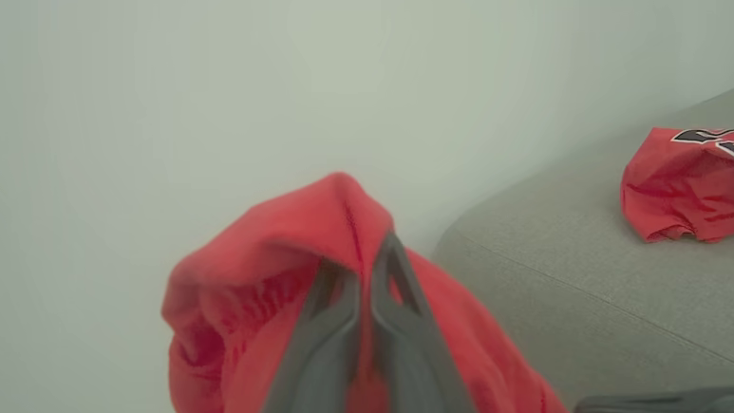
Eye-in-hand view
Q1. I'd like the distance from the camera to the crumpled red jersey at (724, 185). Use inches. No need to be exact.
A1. 18 in

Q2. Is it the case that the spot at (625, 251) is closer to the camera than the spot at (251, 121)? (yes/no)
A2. yes

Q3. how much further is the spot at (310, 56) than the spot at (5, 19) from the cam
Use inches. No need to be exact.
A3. 7 in

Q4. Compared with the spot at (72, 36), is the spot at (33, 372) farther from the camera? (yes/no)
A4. yes

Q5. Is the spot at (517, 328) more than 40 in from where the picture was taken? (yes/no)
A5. no

